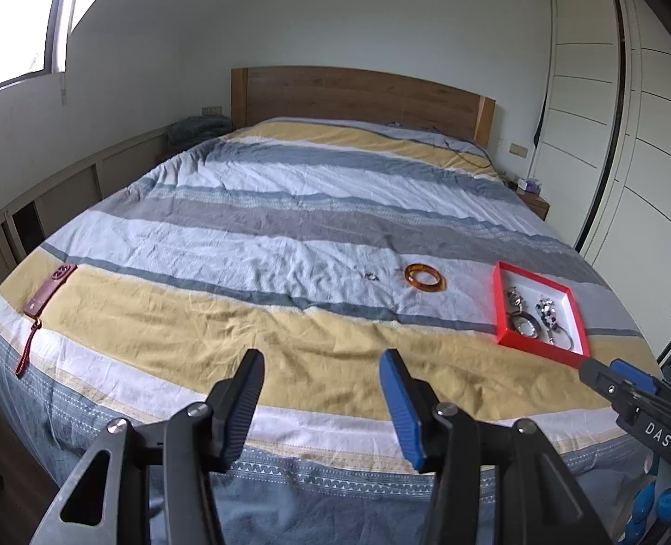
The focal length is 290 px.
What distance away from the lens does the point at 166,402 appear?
263 millimetres

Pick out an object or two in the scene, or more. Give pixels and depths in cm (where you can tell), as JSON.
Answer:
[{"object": "strap", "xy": [49, 290]}, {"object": "amber bangle", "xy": [424, 277]}, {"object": "red tray", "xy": [501, 306], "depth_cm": 44.0}, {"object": "small ring", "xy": [370, 274]}]

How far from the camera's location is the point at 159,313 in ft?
1.219

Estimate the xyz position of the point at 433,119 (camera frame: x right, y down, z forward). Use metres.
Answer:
(0.678, -1.052, 1.669)

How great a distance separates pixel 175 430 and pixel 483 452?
88 mm

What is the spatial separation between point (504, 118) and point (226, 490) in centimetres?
241.8

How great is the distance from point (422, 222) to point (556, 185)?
164.6cm

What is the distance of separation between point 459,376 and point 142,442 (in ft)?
1.215

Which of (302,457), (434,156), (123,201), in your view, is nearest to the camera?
(302,457)

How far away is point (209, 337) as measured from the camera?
0.357 meters

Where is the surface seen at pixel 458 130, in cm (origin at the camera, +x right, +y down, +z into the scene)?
(86.9, -99.9, 168.7)

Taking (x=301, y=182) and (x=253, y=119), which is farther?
(x=253, y=119)

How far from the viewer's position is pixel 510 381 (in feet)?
1.116

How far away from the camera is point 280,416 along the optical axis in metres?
0.281

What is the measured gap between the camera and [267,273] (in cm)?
48.2

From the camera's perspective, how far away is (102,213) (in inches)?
22.94

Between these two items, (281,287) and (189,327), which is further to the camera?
(281,287)

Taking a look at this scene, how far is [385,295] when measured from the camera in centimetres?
46.9
